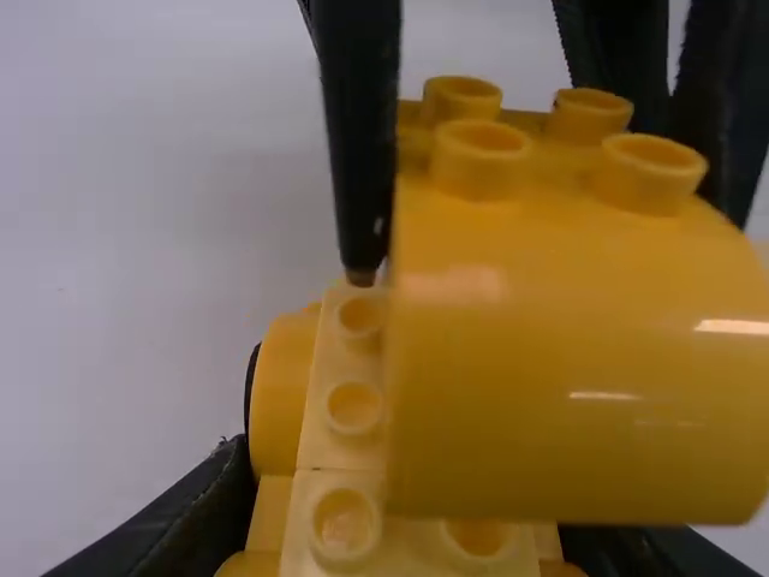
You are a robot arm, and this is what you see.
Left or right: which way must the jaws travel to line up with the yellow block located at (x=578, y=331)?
right
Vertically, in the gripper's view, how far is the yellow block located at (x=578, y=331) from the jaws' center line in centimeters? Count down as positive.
-5
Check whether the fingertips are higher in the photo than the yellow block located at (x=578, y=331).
no
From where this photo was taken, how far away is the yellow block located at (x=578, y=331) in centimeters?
4
